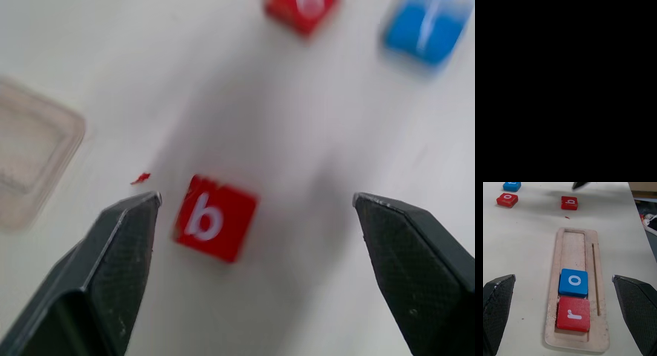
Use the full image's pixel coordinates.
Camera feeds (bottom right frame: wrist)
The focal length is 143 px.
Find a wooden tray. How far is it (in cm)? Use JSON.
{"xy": [573, 249], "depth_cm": 20.3}
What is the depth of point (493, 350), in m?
0.068
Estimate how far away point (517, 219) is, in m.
0.244
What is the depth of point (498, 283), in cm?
7.6
